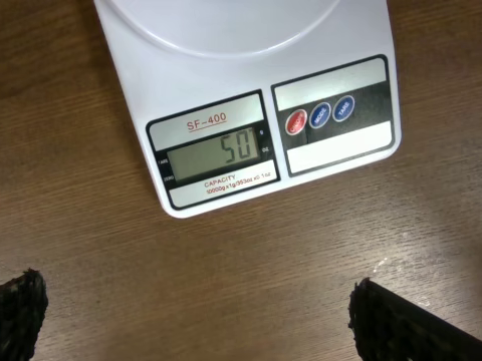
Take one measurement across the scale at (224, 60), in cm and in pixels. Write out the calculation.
Real size ≈ 15.3 cm
Edge pixels: (130, 112), (391, 35)
Size in pixels = √((391 − 130)² + (112 − 35)²) = 272 px
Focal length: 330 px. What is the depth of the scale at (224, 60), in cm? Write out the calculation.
Depth = focal length × real size ÷ size in pixels = 330 × 15.3 ÷ 272 = 18.6 cm
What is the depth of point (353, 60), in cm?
18.3
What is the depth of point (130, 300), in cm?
22.4
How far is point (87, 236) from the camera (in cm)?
21.5
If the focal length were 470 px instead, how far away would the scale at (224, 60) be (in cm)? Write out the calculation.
Depth = focal length × real size ÷ size in pixels = 470 × 15.3 ÷ 272 = 26.4 cm
